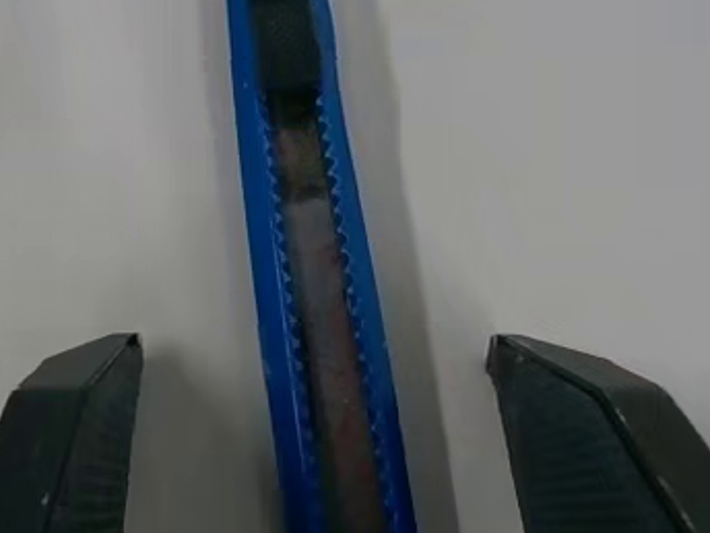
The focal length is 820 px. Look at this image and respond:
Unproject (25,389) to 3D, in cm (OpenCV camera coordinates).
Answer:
(-3.1, 1.2, 7.4)

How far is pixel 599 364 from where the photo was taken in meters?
0.09

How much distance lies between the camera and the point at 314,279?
0.330 ft

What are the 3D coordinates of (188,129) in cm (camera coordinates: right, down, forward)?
(-2.4, -1.9, 11.4)

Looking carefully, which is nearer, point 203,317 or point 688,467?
point 688,467

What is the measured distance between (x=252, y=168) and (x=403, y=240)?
0.075 ft

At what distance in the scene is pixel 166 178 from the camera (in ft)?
0.37

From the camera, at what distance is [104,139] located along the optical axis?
0.369 feet

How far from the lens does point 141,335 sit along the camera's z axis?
10.4cm

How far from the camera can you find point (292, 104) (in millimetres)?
108

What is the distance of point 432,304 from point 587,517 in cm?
3.8

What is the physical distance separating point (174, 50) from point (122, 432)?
57mm

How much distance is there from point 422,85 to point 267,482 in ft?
0.20

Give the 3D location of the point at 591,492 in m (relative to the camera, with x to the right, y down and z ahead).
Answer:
(0.022, 0.021, 0.078)

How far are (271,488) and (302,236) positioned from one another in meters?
0.03

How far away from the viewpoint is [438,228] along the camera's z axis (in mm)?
113

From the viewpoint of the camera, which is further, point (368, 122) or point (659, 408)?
point (368, 122)

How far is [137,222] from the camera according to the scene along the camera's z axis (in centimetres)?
10.9

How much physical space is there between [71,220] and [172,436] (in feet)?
0.11

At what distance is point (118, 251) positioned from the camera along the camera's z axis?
10.8 centimetres
